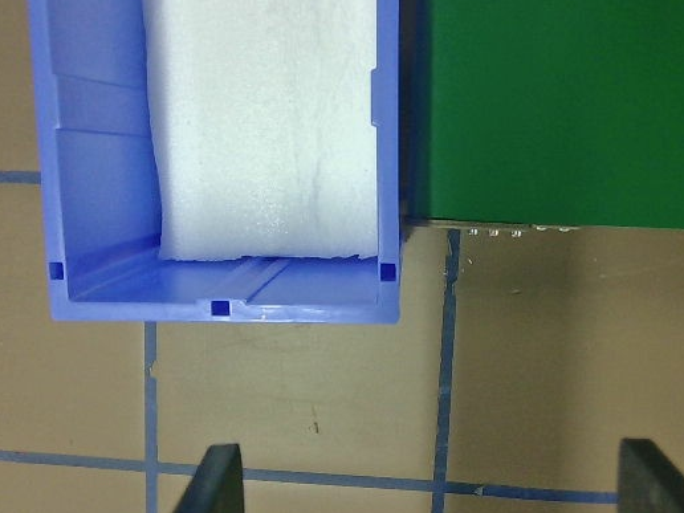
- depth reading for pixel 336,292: 37 centimeters
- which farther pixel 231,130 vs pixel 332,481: pixel 332,481
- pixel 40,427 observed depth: 54 centimeters
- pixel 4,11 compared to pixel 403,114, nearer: pixel 403,114
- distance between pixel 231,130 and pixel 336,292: 15 centimeters
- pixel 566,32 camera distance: 37 centimeters
